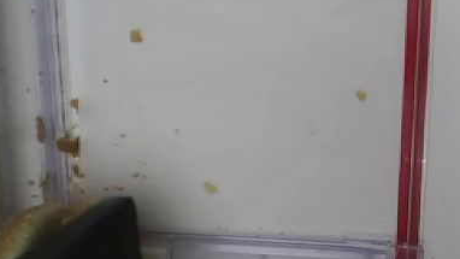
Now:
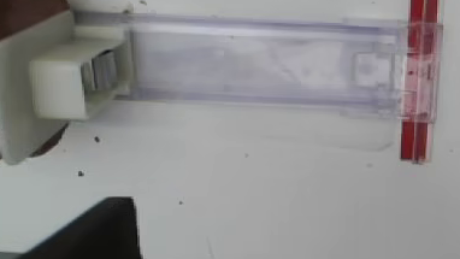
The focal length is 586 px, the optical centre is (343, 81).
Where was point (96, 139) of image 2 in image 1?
out of view
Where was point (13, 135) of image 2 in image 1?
out of view
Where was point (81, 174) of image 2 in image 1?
out of view
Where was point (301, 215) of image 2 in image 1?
out of view
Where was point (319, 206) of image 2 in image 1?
out of view
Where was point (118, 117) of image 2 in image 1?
out of view
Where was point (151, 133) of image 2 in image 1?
out of view
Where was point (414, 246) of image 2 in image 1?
out of view
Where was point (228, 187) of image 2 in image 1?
out of view
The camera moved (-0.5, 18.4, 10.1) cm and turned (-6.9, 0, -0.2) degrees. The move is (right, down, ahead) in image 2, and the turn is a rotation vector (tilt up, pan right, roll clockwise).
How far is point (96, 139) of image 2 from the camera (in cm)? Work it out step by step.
Same point in image 1: out of view, so can't triangulate
Depth ~ 24.1 cm
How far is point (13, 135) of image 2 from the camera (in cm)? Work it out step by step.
Same point in image 1: out of view, so can't triangulate
Depth ~ 17.8 cm
